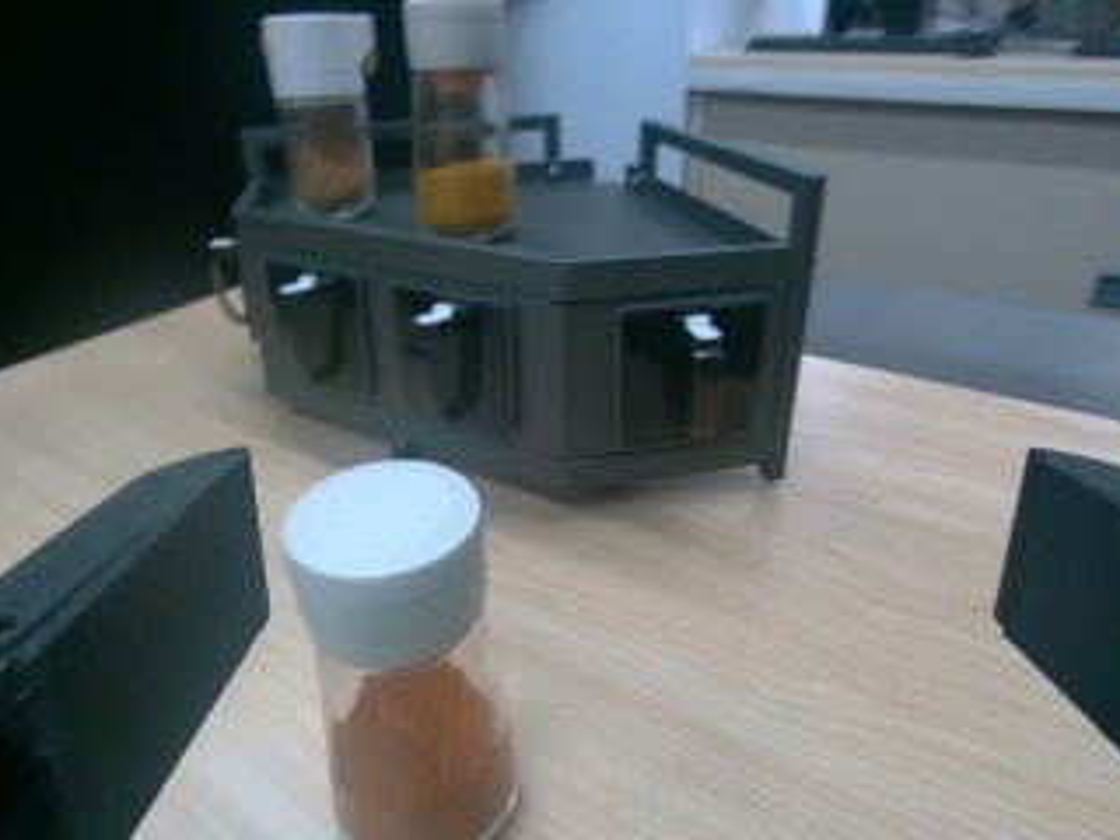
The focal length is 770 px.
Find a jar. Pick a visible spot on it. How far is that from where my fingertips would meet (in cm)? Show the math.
Where the fingertips would meet: at (622, 466), depth ≈ 11.2 cm
Jar: at (379, 533), depth ≈ 23.5 cm
Ahead = object depth − fingertip depth = 23.5 − 11.2 = 12.3 cm
Right of the fingertips ≈ -6.5 cm
Down from the fingertips ≈ 2.8 cm
Distance = √(ahead² + right² + down²) = √(12.3² + (-6.5)² + 2.8²) = 14.2 cm
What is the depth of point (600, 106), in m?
1.89
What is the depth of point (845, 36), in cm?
175.8
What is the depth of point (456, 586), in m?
0.23
